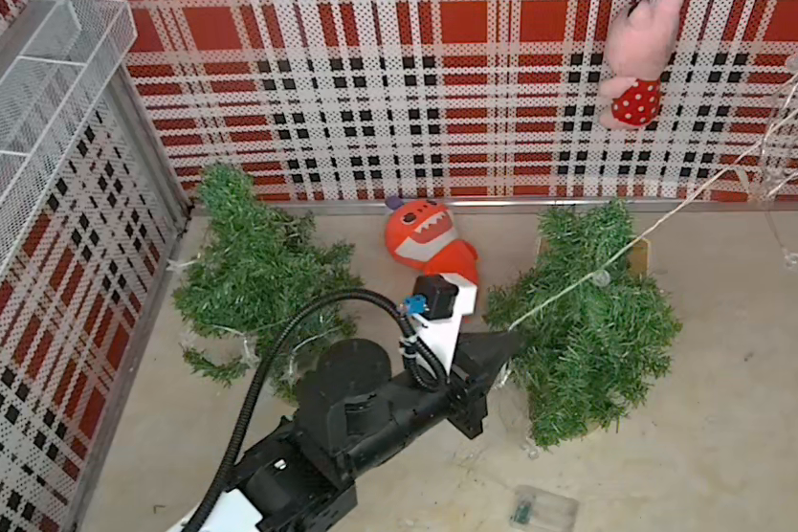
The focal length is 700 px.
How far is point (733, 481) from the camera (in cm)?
91.3
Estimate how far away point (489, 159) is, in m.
1.237
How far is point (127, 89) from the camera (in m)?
1.066
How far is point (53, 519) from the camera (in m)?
0.919
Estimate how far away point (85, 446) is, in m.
1.000
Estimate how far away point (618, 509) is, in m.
0.891
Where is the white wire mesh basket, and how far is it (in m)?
(75, 61), 0.816 m
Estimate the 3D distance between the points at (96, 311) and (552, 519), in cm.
71.6
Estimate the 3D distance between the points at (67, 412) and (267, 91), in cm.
54.8
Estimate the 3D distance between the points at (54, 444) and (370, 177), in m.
0.635
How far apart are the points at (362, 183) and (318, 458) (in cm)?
77.1
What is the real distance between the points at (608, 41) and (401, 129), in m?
0.382
